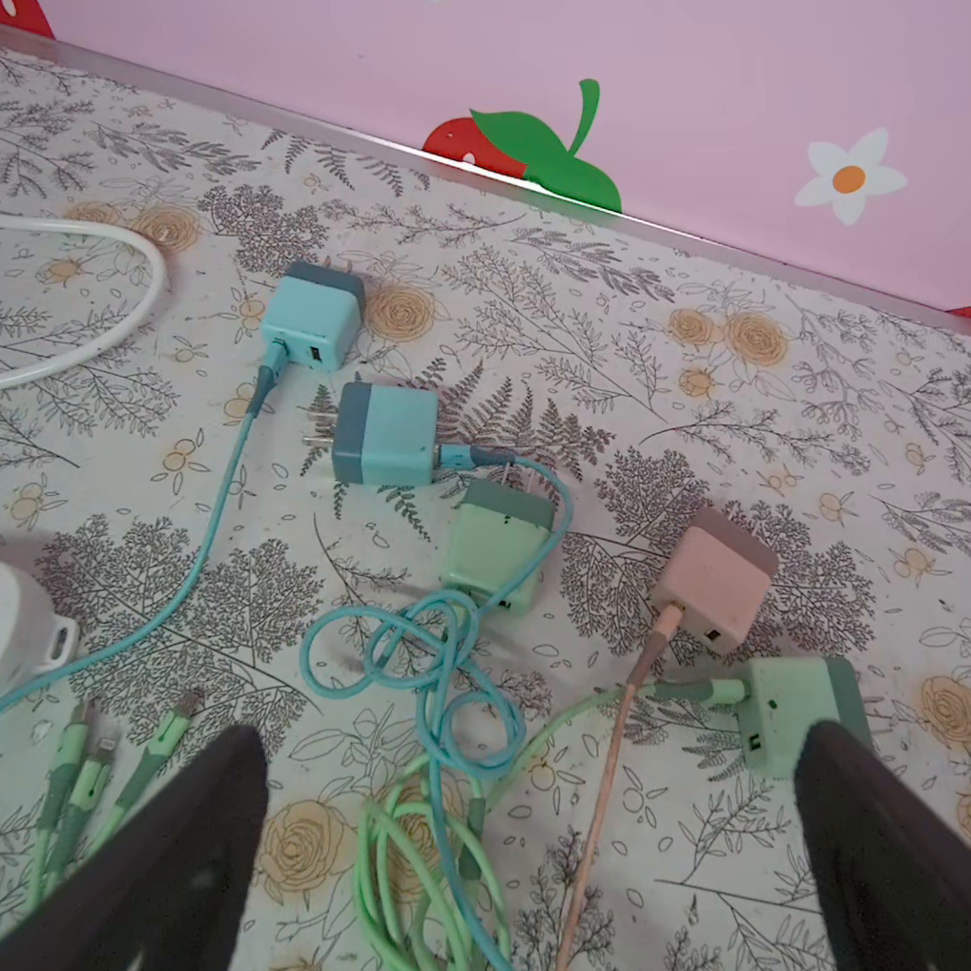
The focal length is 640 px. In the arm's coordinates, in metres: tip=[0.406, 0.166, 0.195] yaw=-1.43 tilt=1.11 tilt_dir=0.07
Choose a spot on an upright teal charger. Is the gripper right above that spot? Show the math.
Upright teal charger: pixel (310, 320)
Going straight down, the gripper lands at: (461, 846)
Gap right in the picture ≈ -0.089 m
Gap up in the picture ≈ 0.208 m
Picture right, in the arm's axes = (cos(yaw), sin(yaw)) = (cos(-1.43), sin(-1.43)) = (0.140, -0.990)
Picture up, in the arm's axes = (-sin(yaw), cos(yaw)) = (0.990, 0.140)
Move = gap right × picture right + gap up × picture up = -0.089 × (0.140, -0.990) + 0.208 × (0.990, 0.140) = (0.193, 0.117) m
Goal = tip + move = (0.406, 0.166) + (0.193, 0.117) = (0.599, 0.283) m
Length of the move = √(0.193² + 0.117²) = 0.226 m
Lined up (within 0.02 m)? 0.226 ≥ 0.02, so no
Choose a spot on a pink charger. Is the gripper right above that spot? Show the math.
Pink charger: pixel (712, 578)
Going straight down, the gripper lands at: (461, 846)
Gap right in the picture ≈ 0.105 m
Gap up in the picture ≈ 0.092 m
Picture right, in the arm's axes = (cos(yaw), sin(yaw)) = (cos(-1.43), sin(-1.43)) = (0.140, -0.990)
Picture up, in the arm's axes = (-sin(yaw), cos(yaw)) = (0.990, 0.140)
Move = gap right × picture right + gap up × picture up = 0.105 × (0.140, -0.990) + 0.092 × (0.990, 0.140) = (0.106, -0.091) m
Goal = tip + move = (0.406, 0.166) + (0.106, -0.091) = (0.512, 0.075) m
Length of the move = √(0.106² + (-0.091)²) = 0.140 m
Lined up (within 0.02 m)? 0.140 ≥ 0.02, so no
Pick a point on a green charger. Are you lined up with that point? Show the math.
Green charger: pixel (498, 545)
Going straight down, the gripper lands at: (461, 846)
Gap right in the picture ≈ 0.009 m
Gap up in the picture ≈ 0.102 m
Picture right, in the arm's axes = (cos(yaw), sin(yaw)) = (cos(-1.43), sin(-1.43)) = (0.140, -0.990)
Picture up, in the arm's axes = (-sin(yaw), cos(yaw)) = (0.990, 0.140)
Move = gap right × picture right + gap up × picture up = 0.009 × (0.140, -0.990) + 0.102 × (0.990, 0.140) = (0.102, 0.005) m
Goal = tip + move = (0.406, 0.166) + (0.102, 0.005) = (0.508, 0.171) m
Length of the move = √(0.102² + 0.005²) = 0.102 m
Lined up (within 0.02 m)? 0.102 ≥ 0.02, so no
